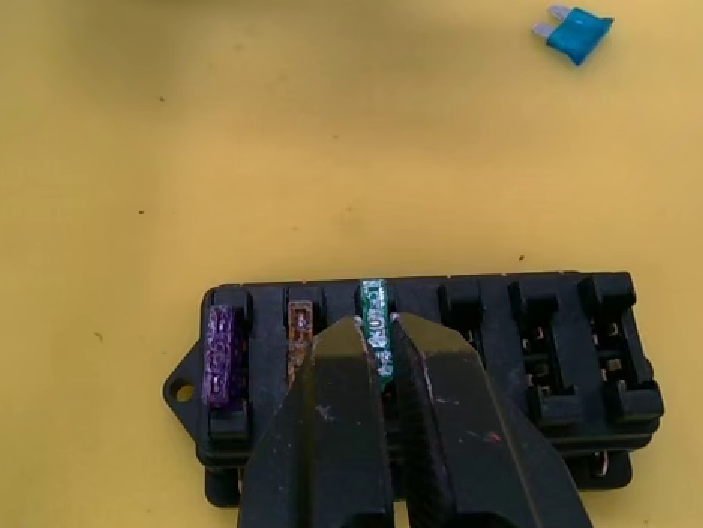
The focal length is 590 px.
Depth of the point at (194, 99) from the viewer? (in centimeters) 17 centimeters
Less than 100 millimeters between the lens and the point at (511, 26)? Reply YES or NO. NO
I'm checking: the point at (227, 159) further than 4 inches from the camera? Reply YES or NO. YES
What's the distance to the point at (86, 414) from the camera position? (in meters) 0.13 meters
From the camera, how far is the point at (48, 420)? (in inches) 5 inches
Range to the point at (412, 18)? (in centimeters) 19 centimeters
